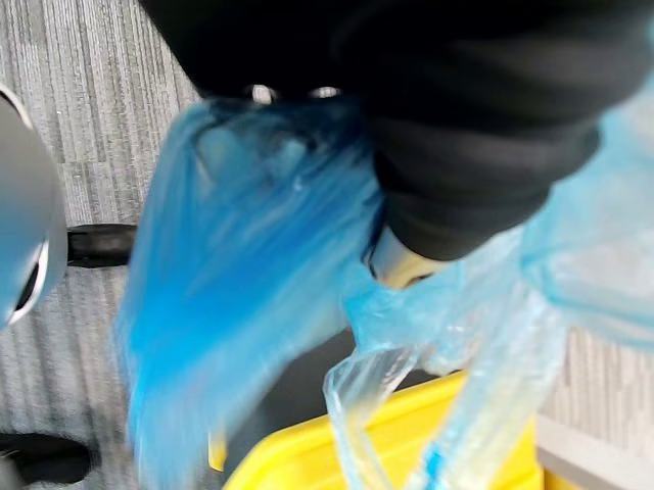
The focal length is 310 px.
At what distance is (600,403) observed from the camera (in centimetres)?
104.3

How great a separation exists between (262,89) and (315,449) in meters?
0.208

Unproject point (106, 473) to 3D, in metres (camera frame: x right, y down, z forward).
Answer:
(-0.412, 0.394, 0.546)

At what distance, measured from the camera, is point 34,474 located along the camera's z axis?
49.5cm

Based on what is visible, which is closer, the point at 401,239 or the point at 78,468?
the point at 401,239

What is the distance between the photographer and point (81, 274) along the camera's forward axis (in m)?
0.522

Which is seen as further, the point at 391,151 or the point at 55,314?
the point at 55,314

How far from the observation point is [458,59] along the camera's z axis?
4.6 cm

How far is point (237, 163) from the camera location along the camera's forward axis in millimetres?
84

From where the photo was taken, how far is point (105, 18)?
52.5cm

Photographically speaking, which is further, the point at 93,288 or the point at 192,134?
the point at 93,288

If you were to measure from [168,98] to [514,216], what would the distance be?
665 millimetres

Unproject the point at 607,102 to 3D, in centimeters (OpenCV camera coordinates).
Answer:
(4.3, -2.4, 5.0)

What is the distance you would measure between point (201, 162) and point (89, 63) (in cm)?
64.6

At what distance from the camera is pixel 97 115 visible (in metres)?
0.522

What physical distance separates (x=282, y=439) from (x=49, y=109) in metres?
0.631

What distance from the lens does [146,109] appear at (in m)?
0.550
